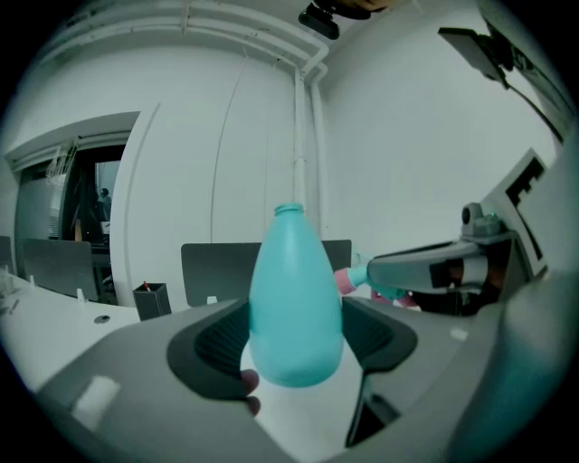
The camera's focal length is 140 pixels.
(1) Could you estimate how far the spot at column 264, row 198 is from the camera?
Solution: Roughly 78.4 centimeters from the viewpoint.
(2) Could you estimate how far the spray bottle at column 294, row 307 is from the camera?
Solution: Roughly 6.7 centimeters from the viewpoint.
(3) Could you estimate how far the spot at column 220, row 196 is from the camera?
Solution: Roughly 65.7 centimeters from the viewpoint.
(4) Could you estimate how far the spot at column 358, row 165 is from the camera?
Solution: Roughly 85.7 centimeters from the viewpoint.
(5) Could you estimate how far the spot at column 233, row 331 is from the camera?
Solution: Roughly 6.0 centimeters from the viewpoint.
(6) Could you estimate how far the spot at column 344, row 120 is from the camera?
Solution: Roughly 93.7 centimeters from the viewpoint.
